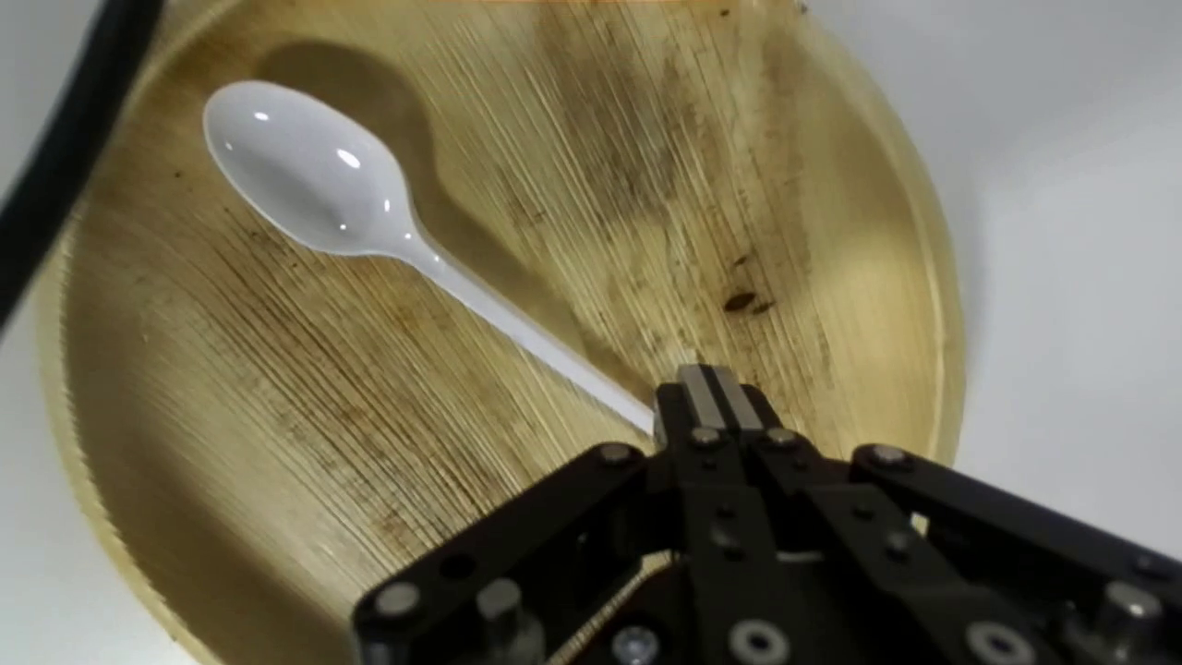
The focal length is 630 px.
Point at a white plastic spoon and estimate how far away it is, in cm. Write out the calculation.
Pixel: (309, 175)
Opposite edges: (207, 100), (590, 363)
Apparent span = sqrt((590 - 207)**2 + (363 - 100)**2) = 465 px
True span ~ 12.9 cm
Distance from the camera = focal length * true span / apparent span = 630 * 12.9 / 465 = 17.5 cm
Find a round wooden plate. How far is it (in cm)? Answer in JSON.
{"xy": [860, 305], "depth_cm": 19.3}
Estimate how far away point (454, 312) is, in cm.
19.5
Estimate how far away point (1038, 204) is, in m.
0.19
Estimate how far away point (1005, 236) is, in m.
0.19
